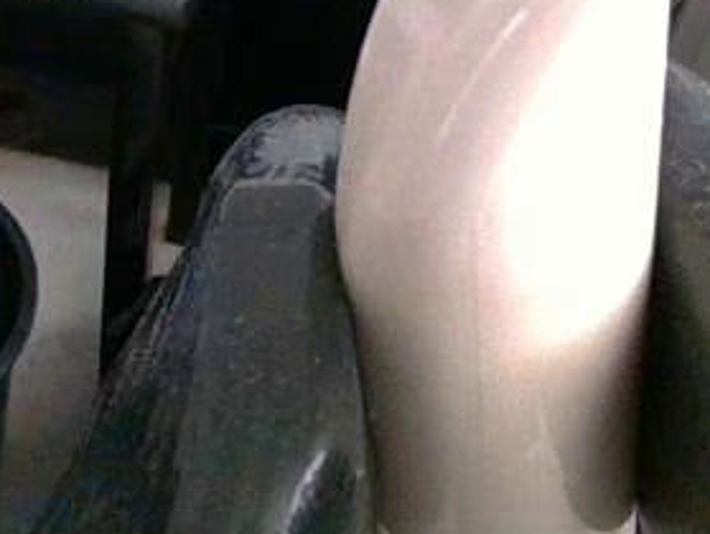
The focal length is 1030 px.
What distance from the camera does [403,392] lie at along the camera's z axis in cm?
6.9

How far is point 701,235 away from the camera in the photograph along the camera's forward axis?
64mm

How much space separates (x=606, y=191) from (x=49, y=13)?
587 millimetres

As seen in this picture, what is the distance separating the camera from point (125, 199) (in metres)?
0.725

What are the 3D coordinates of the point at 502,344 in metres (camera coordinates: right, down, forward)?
(0.009, 0.005, 0.065)

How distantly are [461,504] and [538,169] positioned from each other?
2.6 centimetres

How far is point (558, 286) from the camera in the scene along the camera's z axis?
6.3 cm

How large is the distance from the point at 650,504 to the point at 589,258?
0.067 feet

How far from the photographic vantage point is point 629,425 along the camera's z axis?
0.071 m

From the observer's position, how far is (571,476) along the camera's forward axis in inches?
2.83

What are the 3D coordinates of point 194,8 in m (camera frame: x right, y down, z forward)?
(-0.099, -0.160, 0.628)

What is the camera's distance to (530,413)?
0.224ft

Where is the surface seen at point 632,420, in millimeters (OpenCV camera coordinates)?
(19, 10, 71)

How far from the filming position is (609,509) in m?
0.075

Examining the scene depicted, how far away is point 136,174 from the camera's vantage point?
70.7 cm
